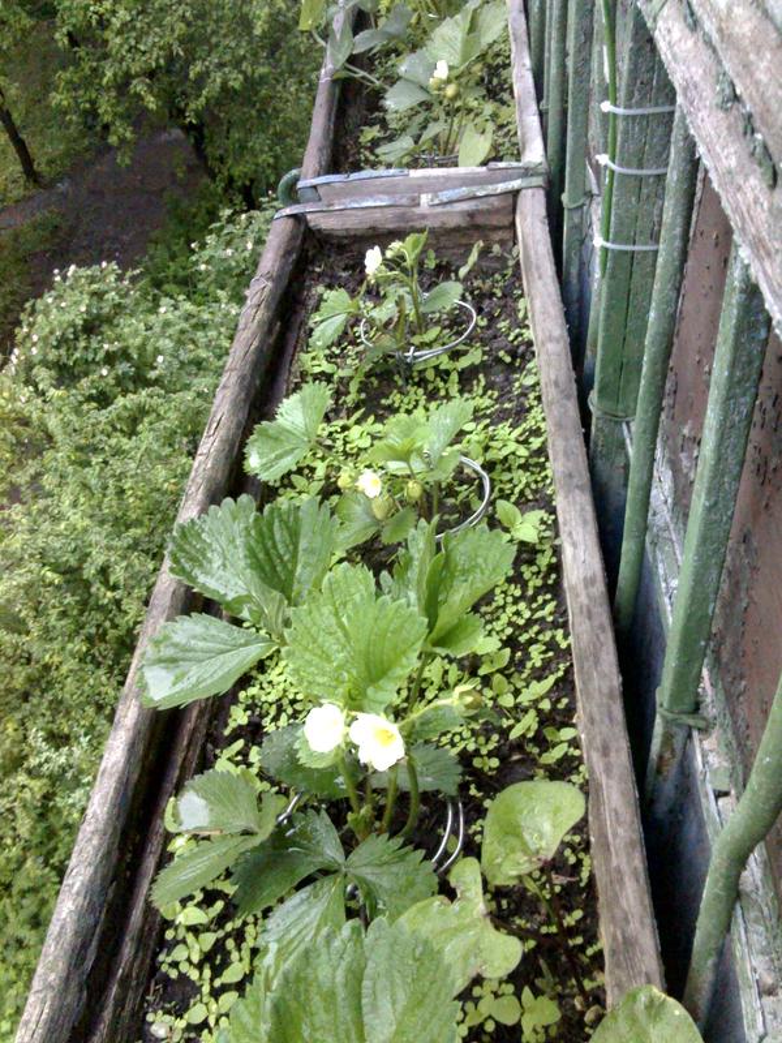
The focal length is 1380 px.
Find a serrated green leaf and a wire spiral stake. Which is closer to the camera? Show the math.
Serrated green leaf: pixel (254, 554), depth ≈ 75.3 cm
Wire spiral stake: pixel (482, 502), depth ≈ 99.7 cm
Comparison: 75.3 < 99.7
Answer: serrated green leaf
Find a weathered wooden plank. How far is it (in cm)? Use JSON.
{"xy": [588, 632], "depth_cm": 83.7}
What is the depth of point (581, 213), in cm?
112.5
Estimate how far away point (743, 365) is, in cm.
61.3
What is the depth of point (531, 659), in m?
0.890
